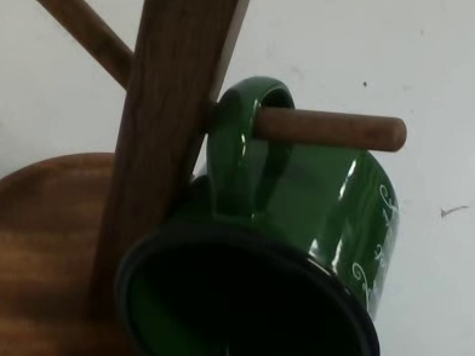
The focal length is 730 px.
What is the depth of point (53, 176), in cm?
35.0
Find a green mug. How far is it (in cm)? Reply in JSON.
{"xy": [276, 287], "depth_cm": 31.3}
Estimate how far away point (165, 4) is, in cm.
20.4
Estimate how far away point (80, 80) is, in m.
0.39
